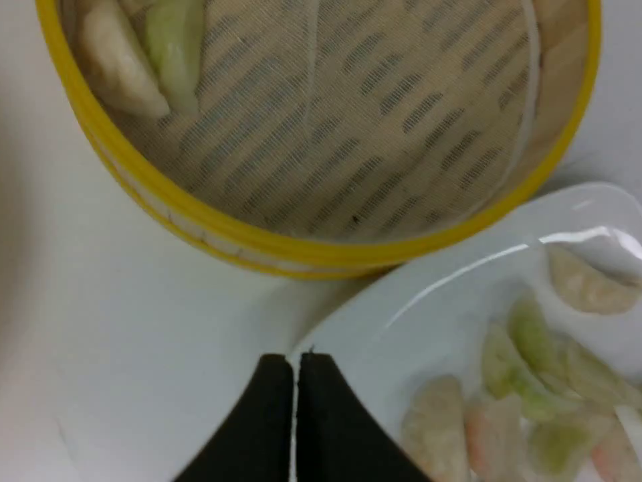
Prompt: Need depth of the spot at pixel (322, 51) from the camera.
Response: 310 mm from the camera.

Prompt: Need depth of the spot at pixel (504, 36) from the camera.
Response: 335 mm from the camera.

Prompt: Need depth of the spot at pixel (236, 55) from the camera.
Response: 300 mm from the camera.

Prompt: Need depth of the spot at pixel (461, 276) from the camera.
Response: 320 mm from the camera.

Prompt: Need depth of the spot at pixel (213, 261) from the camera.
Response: 300 mm from the camera.

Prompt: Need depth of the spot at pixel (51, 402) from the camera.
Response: 270 mm from the camera.

